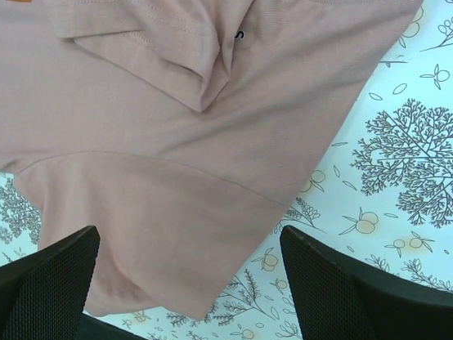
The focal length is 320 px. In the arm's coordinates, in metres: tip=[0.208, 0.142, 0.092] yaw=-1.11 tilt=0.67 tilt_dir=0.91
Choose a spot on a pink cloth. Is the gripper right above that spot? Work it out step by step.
Pink cloth: at (167, 130)
Going straight down, the gripper lands at: (228, 188)
Error right in the image: about -0.045 m
Error up in the image: about 0.038 m
Image right, in the arm's axes = (cos(yaw), sin(yaw)) = (cos(-1.11), sin(-1.11)) = (0.445, -0.896)
Image up, in the arm's axes = (-sin(yaw), cos(yaw)) = (0.896, 0.445)
Move = error right * image right + error up * image up = -0.045 * (0.445, -0.896) + 0.038 * (0.896, 0.445) = (0.014, 0.057) m
New position = tip + move = (0.208, 0.142) + (0.014, 0.057) = (0.222, 0.199) m
Length of the move = sqrt(0.014^2 + 0.057^2) = 0.059 m
Lined up (within 0.02 m)? 0.059 >= 0.02, so no
